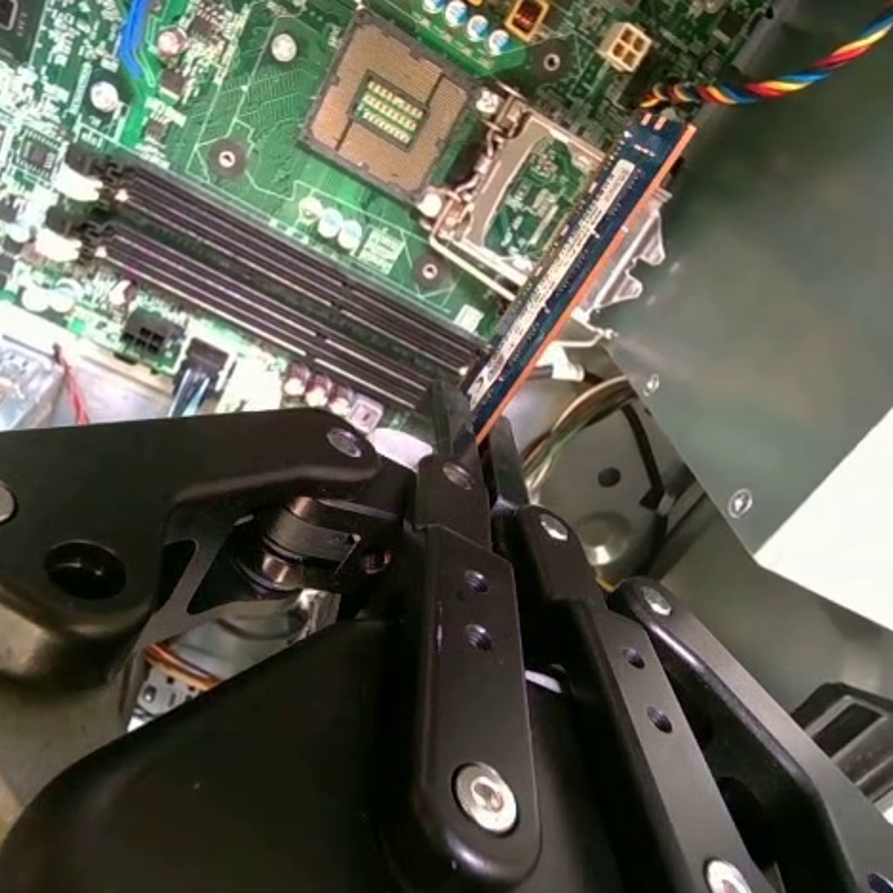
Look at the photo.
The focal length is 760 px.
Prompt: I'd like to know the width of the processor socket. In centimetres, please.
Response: ~4.1 cm.

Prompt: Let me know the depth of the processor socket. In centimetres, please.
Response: ~23.2 cm.

